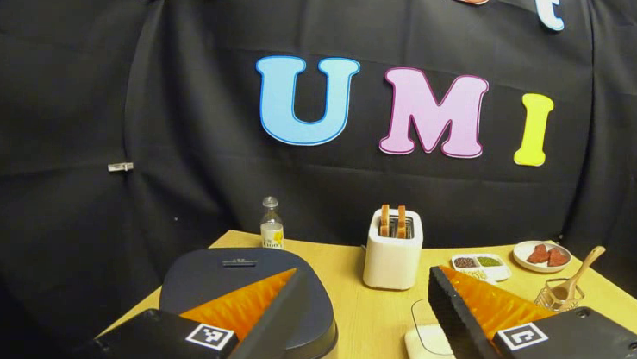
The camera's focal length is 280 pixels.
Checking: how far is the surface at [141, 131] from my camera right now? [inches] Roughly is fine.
approx. 33 inches

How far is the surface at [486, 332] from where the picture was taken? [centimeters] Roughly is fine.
approx. 8 centimeters

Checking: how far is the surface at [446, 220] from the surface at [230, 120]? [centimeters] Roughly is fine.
approx. 81 centimeters

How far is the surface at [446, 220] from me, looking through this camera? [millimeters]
approx. 854 millimeters

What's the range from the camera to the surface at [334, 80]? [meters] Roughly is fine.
approx. 0.80 meters

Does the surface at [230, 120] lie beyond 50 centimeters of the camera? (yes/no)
yes

